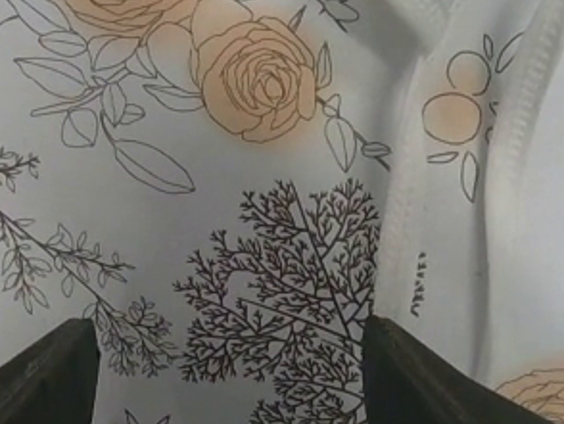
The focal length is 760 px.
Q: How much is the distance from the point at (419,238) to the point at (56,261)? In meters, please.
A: 0.082
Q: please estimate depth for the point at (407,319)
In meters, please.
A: 0.169
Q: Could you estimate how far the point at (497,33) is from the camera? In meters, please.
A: 0.164
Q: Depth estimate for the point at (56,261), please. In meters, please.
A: 0.172
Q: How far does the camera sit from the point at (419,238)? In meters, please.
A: 0.167
